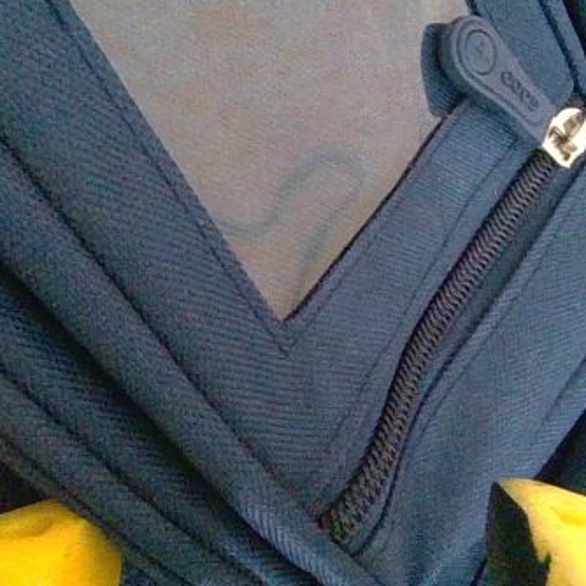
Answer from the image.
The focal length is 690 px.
- lateral gap from the jaws to the zipper track (millimeters; positive means right): +6
- pre-approach fingertip alignment for the backpack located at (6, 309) (millimeters; positive means right and down): [-33, -35]
- wrist-cam vertical offset from the gripper's centerline to the zipper track (millimeters; positive means down): +9
- axial distance tip to the zipper track (millimeters): 8
